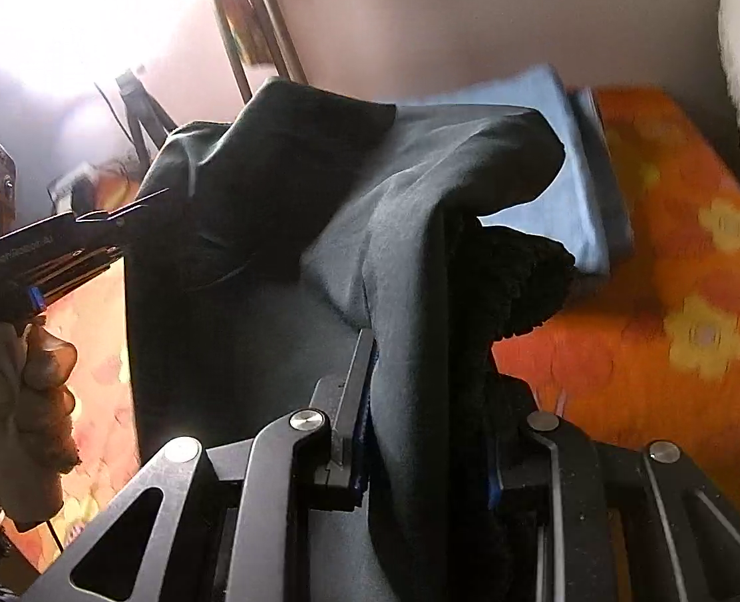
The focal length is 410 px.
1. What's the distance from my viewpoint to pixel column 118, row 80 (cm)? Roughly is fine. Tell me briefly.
I'd estimate 37 cm.
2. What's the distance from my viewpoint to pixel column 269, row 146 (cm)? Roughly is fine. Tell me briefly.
Somewhere near 18 cm.
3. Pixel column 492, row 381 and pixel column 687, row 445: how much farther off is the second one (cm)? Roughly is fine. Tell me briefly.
About 8 cm.
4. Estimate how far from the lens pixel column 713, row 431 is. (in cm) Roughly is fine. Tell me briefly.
Roughly 18 cm from the viewpoint.
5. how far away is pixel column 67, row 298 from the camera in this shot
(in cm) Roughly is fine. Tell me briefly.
46 cm, roughly.
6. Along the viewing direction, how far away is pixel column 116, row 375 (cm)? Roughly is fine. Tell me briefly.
The camera is 35 cm from pixel column 116, row 375.
